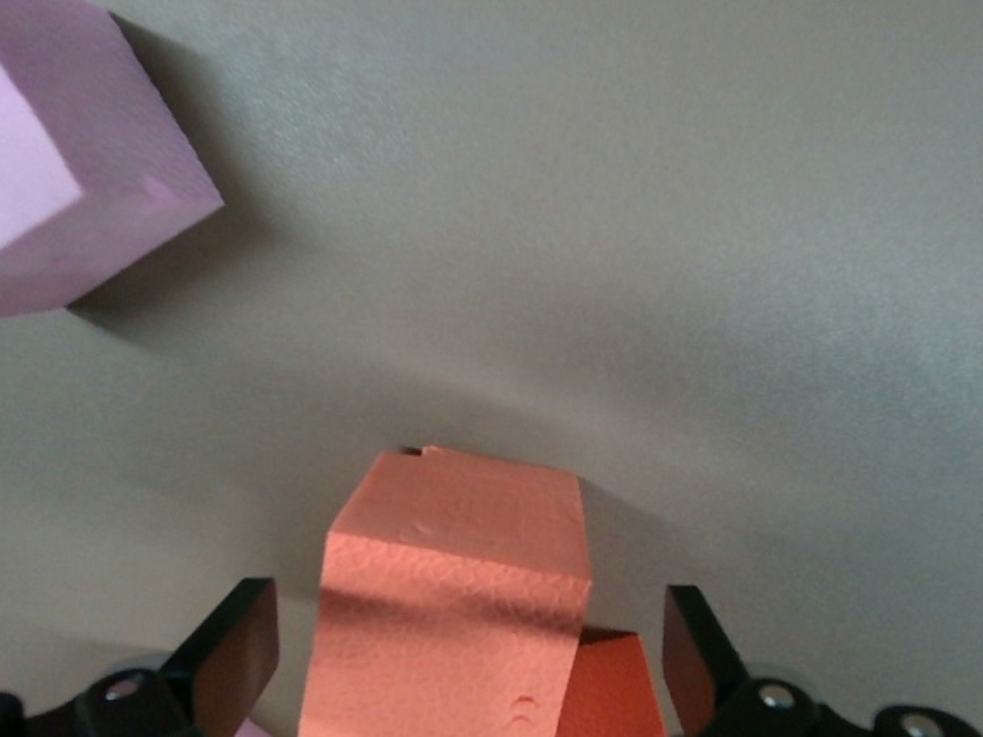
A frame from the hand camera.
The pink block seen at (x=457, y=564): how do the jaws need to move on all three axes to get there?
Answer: Looks like 2 mm to the left, 21 mm up and 19 mm back.
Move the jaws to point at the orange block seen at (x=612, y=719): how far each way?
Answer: Adjust 38 mm to the right and 38 mm down.
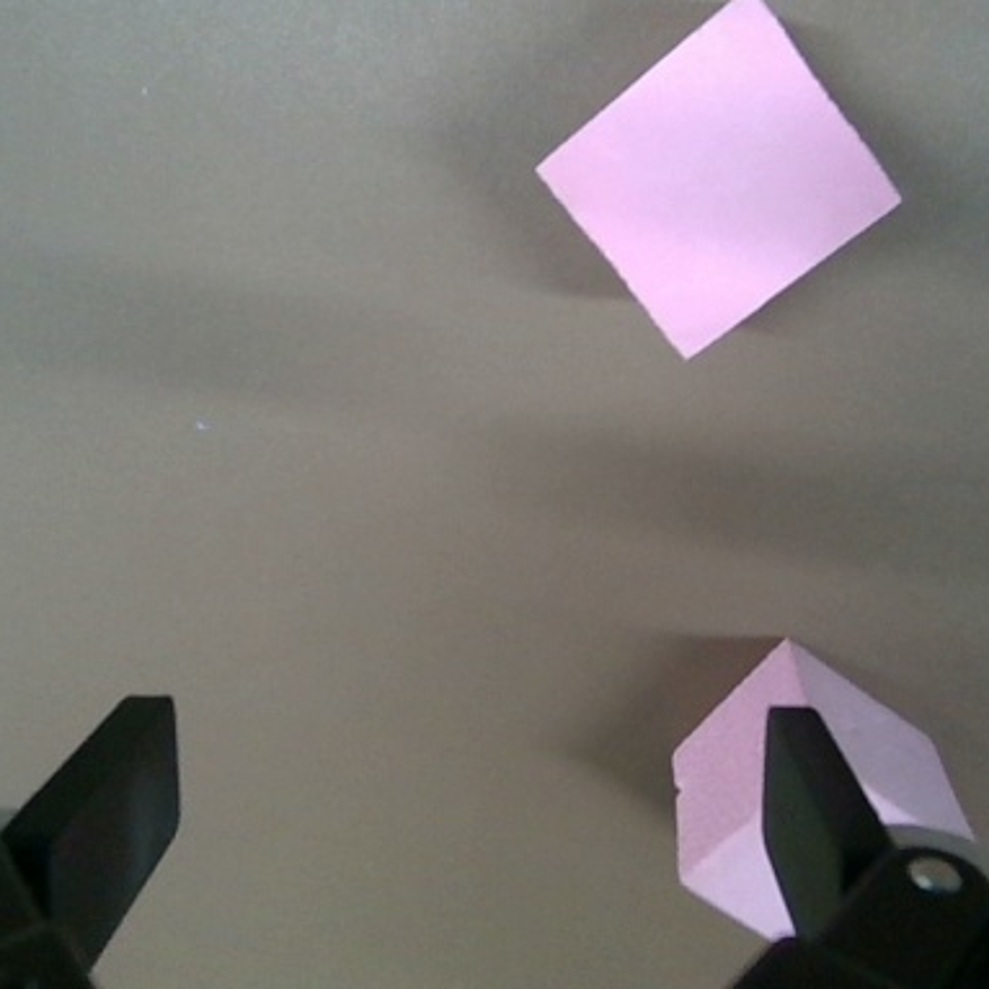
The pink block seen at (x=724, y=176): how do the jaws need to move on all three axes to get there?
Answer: Looks like 53 mm to the right, 103 mm up and 74 mm forward.
